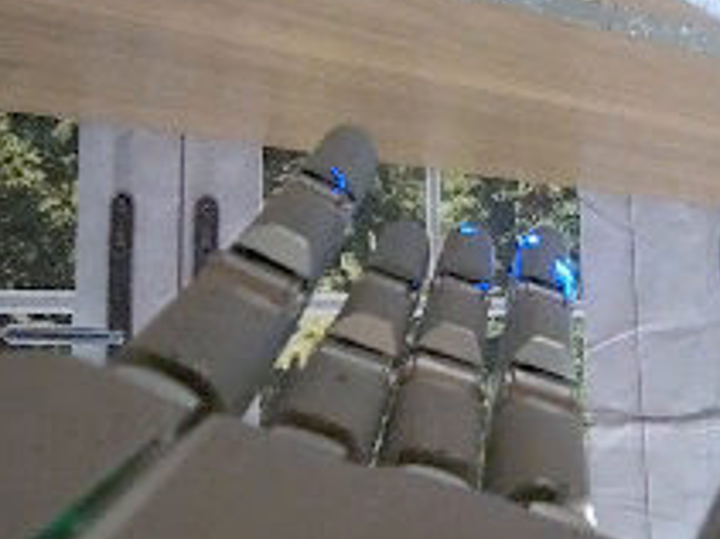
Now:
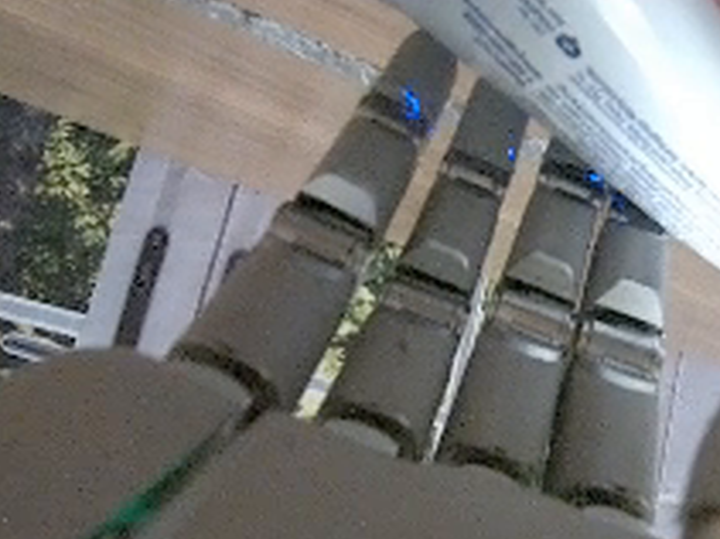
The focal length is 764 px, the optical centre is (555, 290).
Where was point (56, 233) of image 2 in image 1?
[24, 221]
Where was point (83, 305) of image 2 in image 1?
[70, 282]
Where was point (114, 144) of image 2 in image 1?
[55, 125]
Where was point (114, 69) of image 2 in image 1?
[55, 25]
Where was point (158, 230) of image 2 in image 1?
[121, 196]
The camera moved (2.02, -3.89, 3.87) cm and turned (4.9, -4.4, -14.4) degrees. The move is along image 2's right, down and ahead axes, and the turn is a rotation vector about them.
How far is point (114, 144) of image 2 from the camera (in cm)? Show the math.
In image 1: (55, 125)
Lens distortion: small, but non-square pixels can throw off triangulation
Depth by eye ≈ 43.6 cm
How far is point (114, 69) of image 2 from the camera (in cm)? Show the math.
In image 1: (55, 25)
Lens distortion: small, but non-square pixels can throw off triangulation
Depth by eye ≈ 30.5 cm
